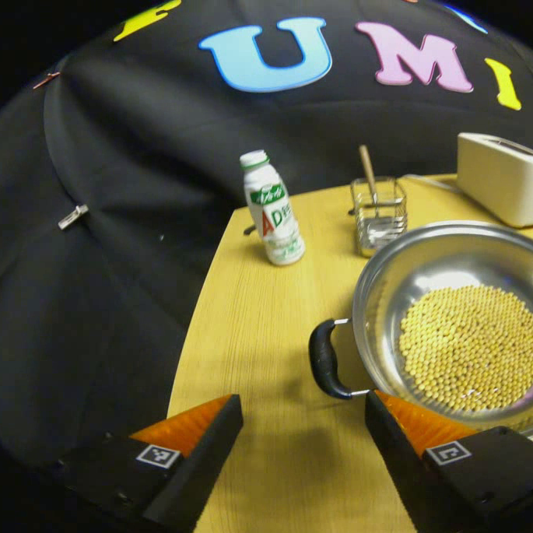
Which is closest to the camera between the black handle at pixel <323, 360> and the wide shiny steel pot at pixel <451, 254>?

Closer: the black handle

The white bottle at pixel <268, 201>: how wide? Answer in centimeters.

5.8 cm, roughly.

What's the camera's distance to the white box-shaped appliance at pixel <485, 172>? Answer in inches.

Maybe 13.6 in.

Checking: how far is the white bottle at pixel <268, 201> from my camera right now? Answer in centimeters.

It's 32.4 cm away.

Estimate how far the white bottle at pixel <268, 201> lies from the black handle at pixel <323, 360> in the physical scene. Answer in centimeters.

About 25.1 cm apart.

